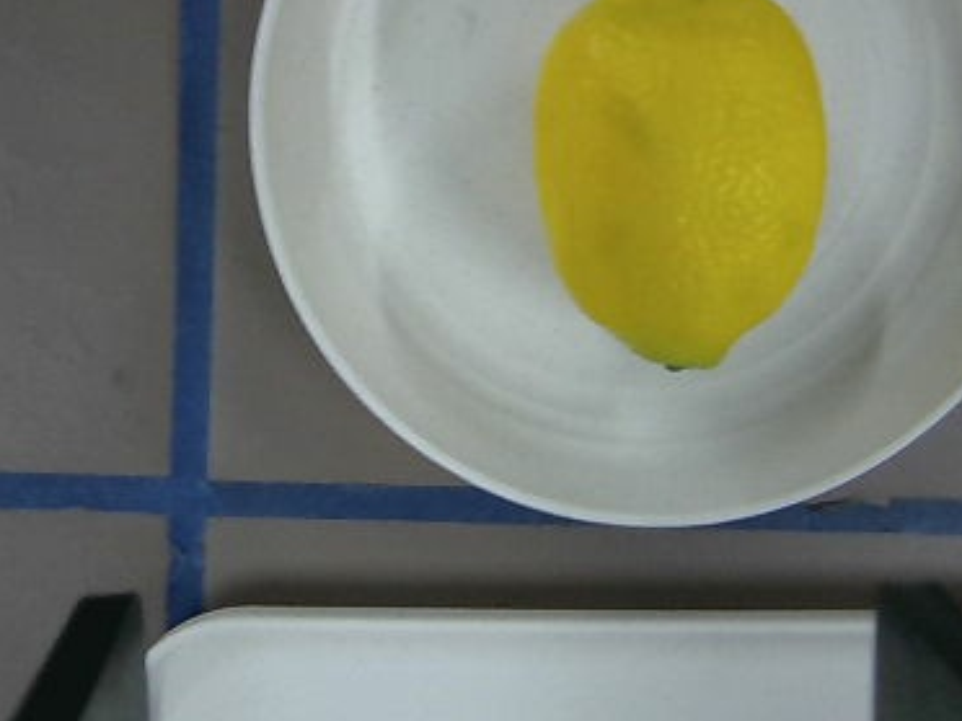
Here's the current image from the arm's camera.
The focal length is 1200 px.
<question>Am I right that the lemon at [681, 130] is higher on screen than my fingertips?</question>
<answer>Yes.</answer>
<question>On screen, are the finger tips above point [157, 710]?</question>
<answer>Yes.</answer>
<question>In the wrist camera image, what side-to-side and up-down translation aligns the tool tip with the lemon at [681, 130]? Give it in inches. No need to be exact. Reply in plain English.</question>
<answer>The offset is 2 in right and 2 in up.</answer>
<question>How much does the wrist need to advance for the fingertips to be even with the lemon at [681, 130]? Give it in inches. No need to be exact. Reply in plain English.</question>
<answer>Roughly 3 in.</answer>
